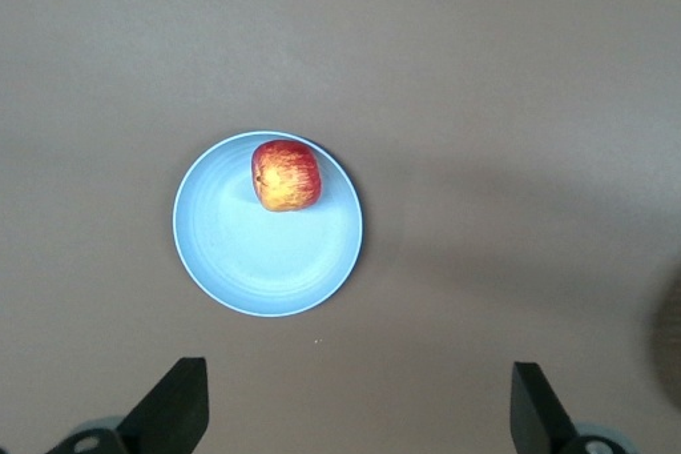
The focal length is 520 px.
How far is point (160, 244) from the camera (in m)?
0.571
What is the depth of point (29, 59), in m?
0.538
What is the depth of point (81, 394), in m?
0.596
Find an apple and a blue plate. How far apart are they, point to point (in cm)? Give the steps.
Apple: at (286, 172), depth ≈ 49.0 cm
Blue plate: at (269, 264), depth ≈ 56.9 cm
Difference across the image ≈ 10.4 cm
Depth difference = 56.9 − 49.0 = 7.9 cm
Distance = √(difference across the image² + depth difference²) = √(10.4² + 7.9²) = 13.1 cm
